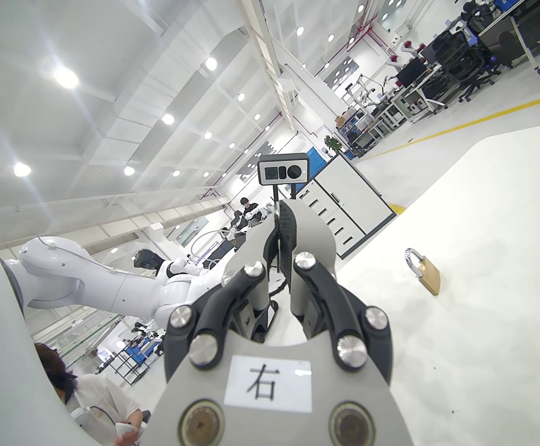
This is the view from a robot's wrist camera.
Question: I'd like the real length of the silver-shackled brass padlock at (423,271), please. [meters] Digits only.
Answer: 0.064

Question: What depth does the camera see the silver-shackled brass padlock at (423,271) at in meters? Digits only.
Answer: 0.266

